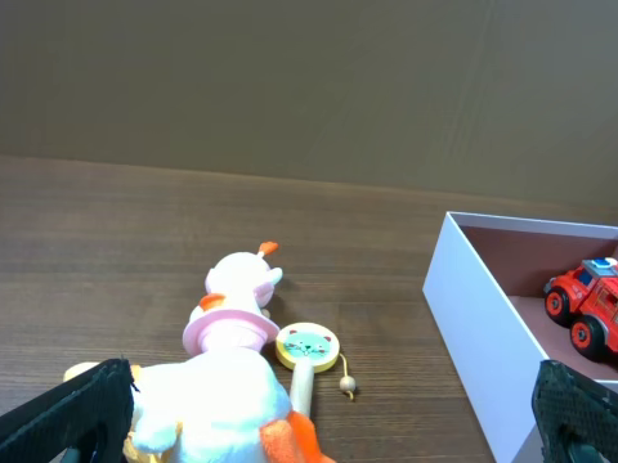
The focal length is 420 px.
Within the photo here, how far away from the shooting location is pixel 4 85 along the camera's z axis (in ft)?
1.81

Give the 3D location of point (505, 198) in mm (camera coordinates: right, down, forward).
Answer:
(318, -53, 656)

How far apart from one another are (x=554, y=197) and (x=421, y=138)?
26.3 centimetres

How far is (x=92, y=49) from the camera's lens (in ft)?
1.75

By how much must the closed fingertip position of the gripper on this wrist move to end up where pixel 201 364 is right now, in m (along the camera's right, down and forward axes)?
(-0.061, 0.036, 0.128)

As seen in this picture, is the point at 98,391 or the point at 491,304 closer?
the point at 98,391

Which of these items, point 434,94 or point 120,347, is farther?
point 434,94

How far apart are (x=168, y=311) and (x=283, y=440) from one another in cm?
20.2

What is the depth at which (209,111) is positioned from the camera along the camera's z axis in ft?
1.89

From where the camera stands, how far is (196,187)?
22.44 inches

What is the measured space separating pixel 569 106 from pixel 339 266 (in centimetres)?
44.2

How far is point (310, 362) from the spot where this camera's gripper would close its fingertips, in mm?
222

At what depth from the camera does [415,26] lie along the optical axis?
20.79 inches

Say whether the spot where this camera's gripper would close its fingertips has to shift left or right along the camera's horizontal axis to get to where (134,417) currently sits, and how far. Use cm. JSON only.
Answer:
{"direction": "left", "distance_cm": 8.3}

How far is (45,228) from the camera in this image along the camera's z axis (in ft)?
1.47

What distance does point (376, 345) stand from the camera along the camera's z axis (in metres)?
0.35

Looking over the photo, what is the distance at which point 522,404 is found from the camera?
235 millimetres

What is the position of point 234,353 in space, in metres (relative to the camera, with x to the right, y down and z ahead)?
(-0.040, 0.066, 0.229)

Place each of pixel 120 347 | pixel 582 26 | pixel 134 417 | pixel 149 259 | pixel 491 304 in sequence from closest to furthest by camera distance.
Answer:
pixel 134 417 < pixel 491 304 < pixel 120 347 < pixel 149 259 < pixel 582 26

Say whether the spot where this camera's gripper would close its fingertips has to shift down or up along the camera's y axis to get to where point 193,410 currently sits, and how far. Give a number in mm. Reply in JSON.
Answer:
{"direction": "down", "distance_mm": 48}

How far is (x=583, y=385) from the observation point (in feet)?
0.24

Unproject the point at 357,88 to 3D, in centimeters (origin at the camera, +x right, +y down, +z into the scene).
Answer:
(6.7, -19.6, 56.7)

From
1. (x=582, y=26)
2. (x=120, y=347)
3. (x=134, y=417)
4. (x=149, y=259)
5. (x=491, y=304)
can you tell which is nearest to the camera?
(x=134, y=417)

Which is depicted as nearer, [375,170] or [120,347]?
[120,347]

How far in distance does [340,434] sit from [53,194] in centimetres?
43.8

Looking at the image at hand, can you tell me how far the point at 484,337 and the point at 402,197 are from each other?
0.35m

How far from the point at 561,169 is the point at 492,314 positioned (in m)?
0.49
